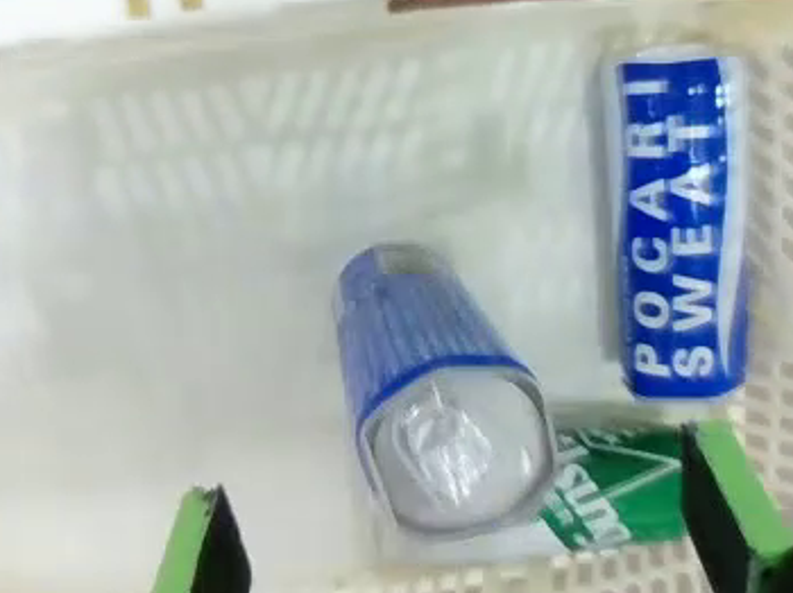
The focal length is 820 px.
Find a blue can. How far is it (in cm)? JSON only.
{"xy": [678, 127], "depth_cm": 27.6}
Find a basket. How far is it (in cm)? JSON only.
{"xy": [14, 293], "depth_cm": 30.1}
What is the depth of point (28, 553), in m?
0.322
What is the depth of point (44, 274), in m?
0.301
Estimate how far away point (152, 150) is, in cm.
29.8
